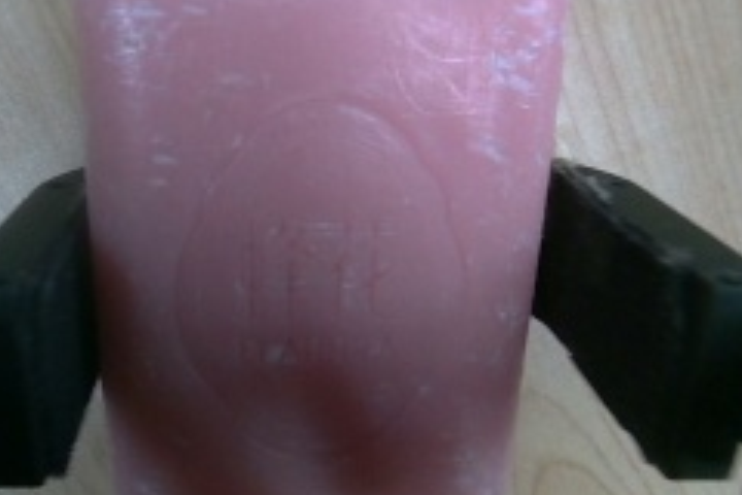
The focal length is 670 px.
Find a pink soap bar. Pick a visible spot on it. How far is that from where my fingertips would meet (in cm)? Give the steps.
Where the fingertips would meet: pixel (345, 227), depth ≈ 11.2 cm
Pink soap bar: pixel (323, 57), depth ≈ 6.3 cm
Forward = object depth - fingertip depth = 6.3 - 11.2 = -4.9 cm
Right of the fingertips ≈ -0.6 cm
Down from the fingertips ≈ -1.9 cm
Total distance = √(forward² + right² + down²) = √((-4.9)² + (-0.6)² + (-1.9)²) = 5.3 cm
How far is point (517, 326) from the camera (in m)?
0.072
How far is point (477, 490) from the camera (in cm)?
7.6
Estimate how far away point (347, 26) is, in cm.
6.2
